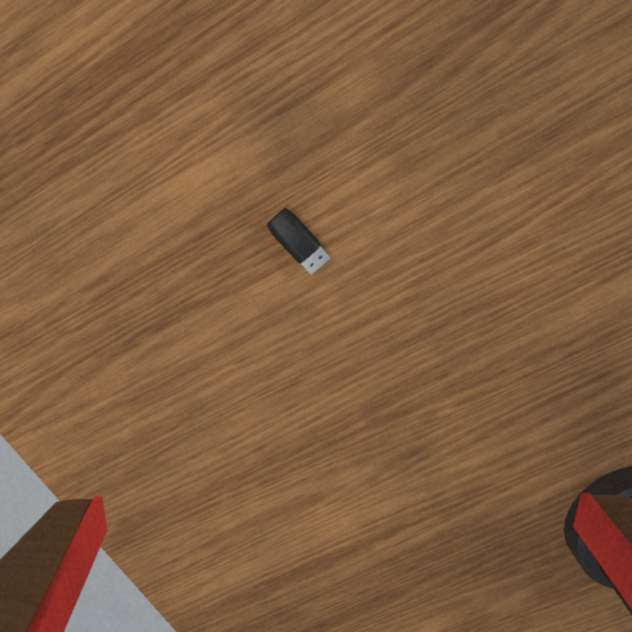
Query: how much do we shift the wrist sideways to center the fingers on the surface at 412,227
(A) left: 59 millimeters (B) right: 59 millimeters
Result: B
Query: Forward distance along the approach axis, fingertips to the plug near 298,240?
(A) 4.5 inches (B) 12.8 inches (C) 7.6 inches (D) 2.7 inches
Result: C
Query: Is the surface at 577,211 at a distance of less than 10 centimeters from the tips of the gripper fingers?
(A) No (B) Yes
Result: A
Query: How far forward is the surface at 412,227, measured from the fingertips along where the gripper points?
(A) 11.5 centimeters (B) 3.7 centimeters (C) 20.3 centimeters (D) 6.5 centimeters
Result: C
